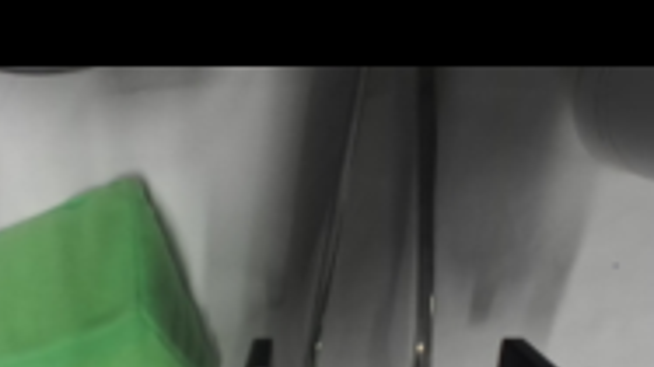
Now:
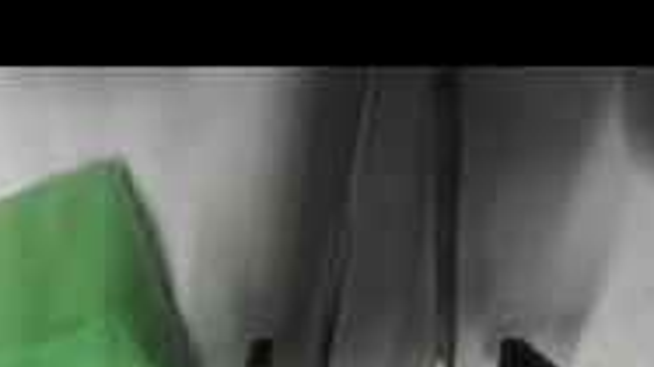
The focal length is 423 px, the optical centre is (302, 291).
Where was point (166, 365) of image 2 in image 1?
[186, 347]
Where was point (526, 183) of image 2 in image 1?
[494, 175]
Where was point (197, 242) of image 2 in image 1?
[208, 241]
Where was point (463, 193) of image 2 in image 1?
[439, 187]
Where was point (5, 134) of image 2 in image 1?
[42, 157]
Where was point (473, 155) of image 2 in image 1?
[446, 153]
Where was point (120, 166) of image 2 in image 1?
[140, 180]
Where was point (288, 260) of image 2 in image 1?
[288, 253]
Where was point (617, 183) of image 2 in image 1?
[577, 171]
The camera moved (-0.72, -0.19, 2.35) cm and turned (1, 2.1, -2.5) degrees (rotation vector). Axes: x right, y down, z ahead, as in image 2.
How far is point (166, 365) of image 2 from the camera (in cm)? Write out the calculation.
In image 1: (186, 347)
Lens distortion: small
Without the rotation = (186, 347) rotated by (-1, -2.1, 2.5) degrees = (166, 350)
Shift in y = 350 - 365 = -15 px
Pixels from centre = 350 - 291 = 59 px
Depth = (focal length × move down - pixels from centre × move ahead) / shift = (423 × (-0.19) - 59 × 2.35) / (-15) = (-80.37 - 138.65) / (-15) = -219.02 / (-15) = 14.6 cm
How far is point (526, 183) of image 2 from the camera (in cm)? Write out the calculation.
In image 1: (494, 175)
Lens distortion: small
Without the rotation = (494, 175) rotated by (-1, -2.1, 2.5) degrees = (479, 193)
Shift in x = 479 - 526 = -47 px
Pixels from centre = 479 - 302 = 177 px
Depth = (focal length × move right - pixels from centre × move ahead) / shift = (423 × (-0.72) - 177 × 2.35) / (-47) = (-304.56 - 415.95) / (-47) = -720.51 / (-47) = 15.3 cm
